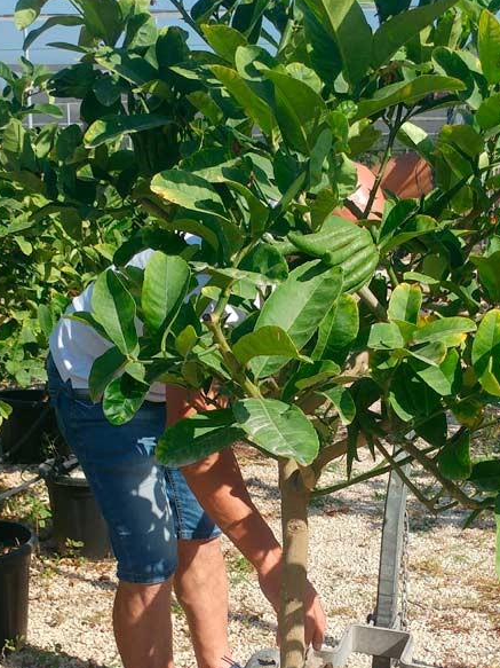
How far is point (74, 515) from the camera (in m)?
3.969
